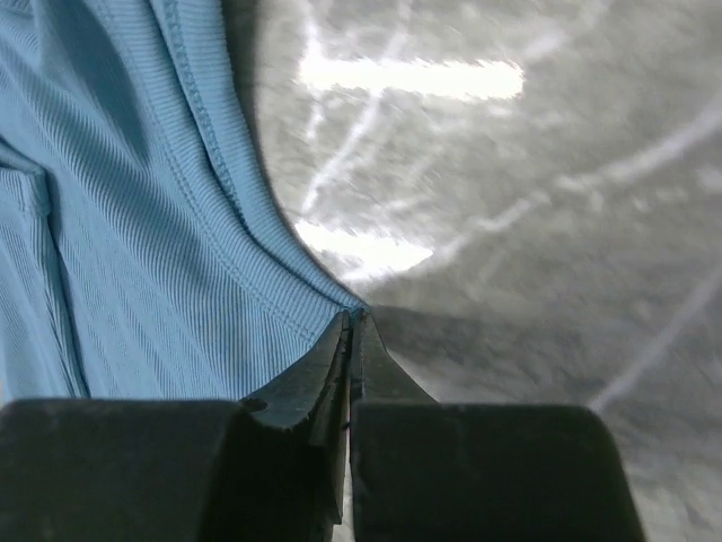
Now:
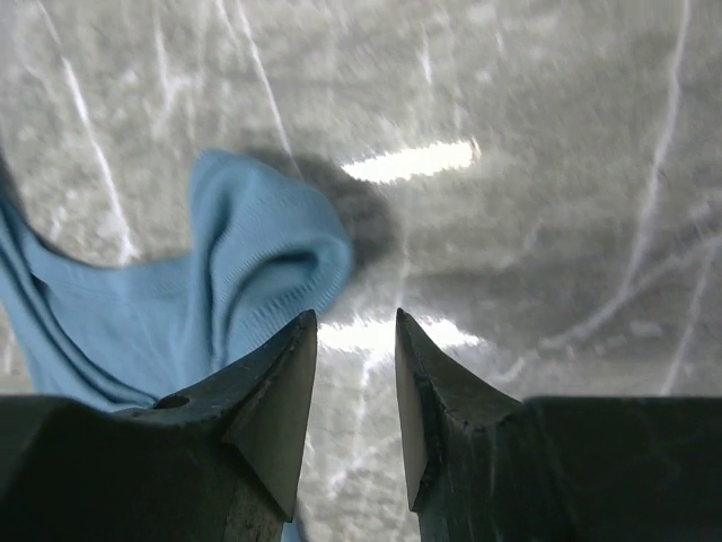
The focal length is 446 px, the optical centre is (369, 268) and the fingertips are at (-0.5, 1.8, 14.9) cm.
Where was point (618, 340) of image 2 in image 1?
[672, 194]
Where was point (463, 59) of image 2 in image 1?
out of view
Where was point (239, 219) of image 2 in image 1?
out of view
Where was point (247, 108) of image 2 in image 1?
out of view
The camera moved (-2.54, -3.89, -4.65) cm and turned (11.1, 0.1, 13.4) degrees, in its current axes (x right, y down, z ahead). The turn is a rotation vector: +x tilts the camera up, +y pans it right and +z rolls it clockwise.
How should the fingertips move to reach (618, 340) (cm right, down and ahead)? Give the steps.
Match in image 1: (672, 194)
Lens distortion: small
With the camera's turn undone = (672, 194) rotated by (-11.1, -0.1, -13.4) degrees = (648, 214)
Parallax in y = 214 − 340 = -126 px
Pixels from centre = 214 − 268 = -54 px
Depth = (focal length × move down − pixels from centre × move ahead) ÷ parallax = (446 × (-3.89) − (-54) × (-4.65)) ÷ (-126) = (-1734.94 − 251.1) ÷ (-126) = -1986.04 ÷ (-126) = 15.8 cm
Right of the camera = (x − centre x) × depth ÷ focal length = (618 − 369) × 15.8 ÷ 446 = 8.8 cm
Down from the camera = (y − centre y) × depth ÷ focal length = (340 − 268) × 15.8 ÷ 446 = 2.6 cm
Offset = (right, down, depth) − fingertips = (8.8, 2.6, 15.8) − (-0.5, 1.8, 14.9) = (9.3, 0.8, 0.9) cm
Between the fingers? no
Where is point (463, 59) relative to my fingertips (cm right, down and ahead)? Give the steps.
Match in image 1: out of view, so can't triangulate
Estimated depth ≈ 14.9 cm
Right of the camera = (x − centre x) × depth ÷ focal length = (463 − 369) × 14.9 ÷ 446 = 3.1 cm
Down from the camera = (y − centre y) × depth ÷ focal length = (59 − 268) × 14.9 ÷ 446 = -7.0 cm
Offset = (right, down, depth) − fingertips = (3.1, -7.0, 14.9) − (-0.5, 1.8, 14.9) = (3.6, -8.8, 0.0) cm
Between the fingers? no
